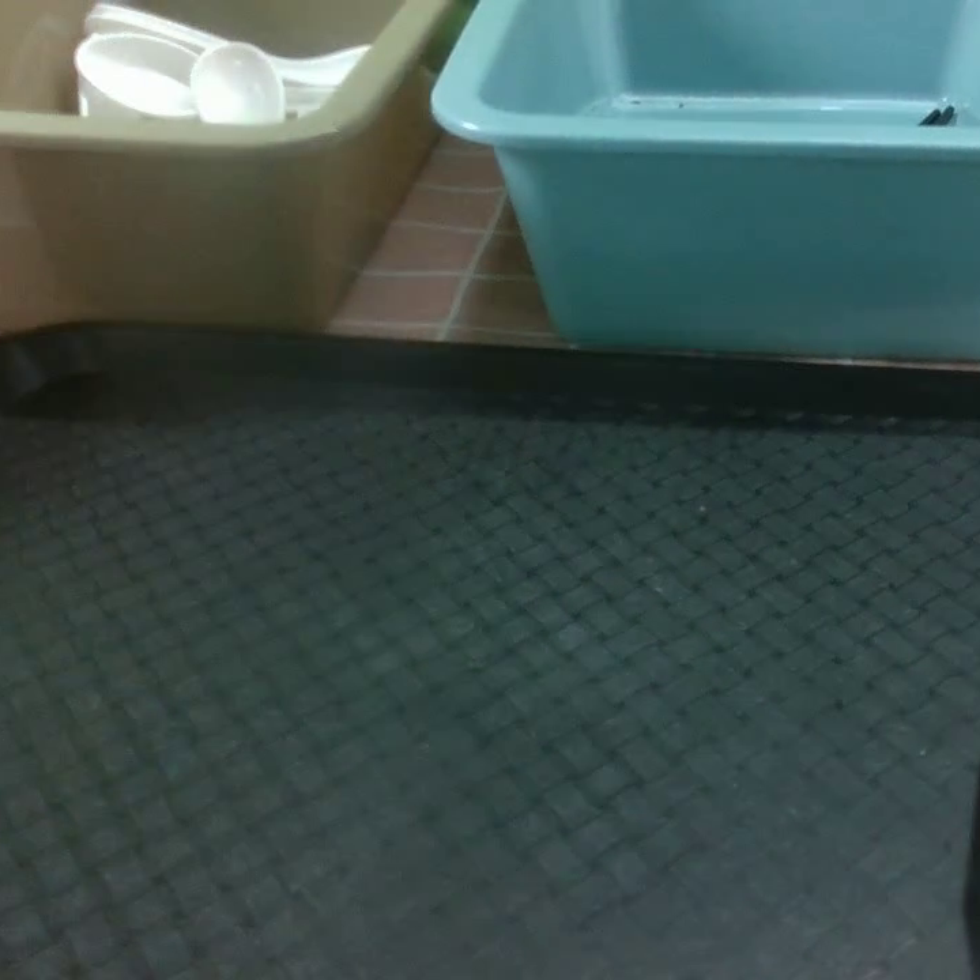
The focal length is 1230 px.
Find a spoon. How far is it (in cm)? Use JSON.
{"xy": [238, 86], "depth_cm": 59.1}
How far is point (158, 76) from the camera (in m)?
0.601
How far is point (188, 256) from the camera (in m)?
0.404
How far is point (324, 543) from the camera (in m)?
0.356
